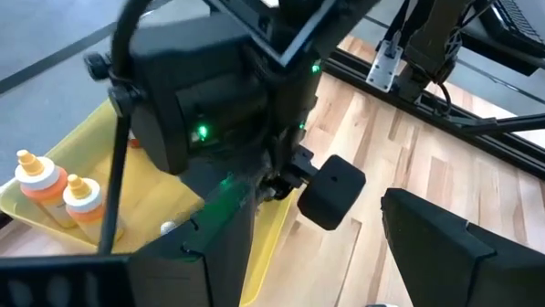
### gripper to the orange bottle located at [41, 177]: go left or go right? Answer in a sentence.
From the hand's current position, the orange bottle located at [41, 177] is to the left.

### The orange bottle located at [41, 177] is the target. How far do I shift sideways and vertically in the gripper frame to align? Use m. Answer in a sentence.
To center the orange bottle located at [41, 177] on the tool axis, the gripper moves 0.232 meters to the left and 0.059 meters down.

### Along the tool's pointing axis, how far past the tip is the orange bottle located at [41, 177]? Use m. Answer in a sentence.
Counting only the direction the gripper points, the orange bottle located at [41, 177] is ahead of the jaw tips by 0.134 meters.

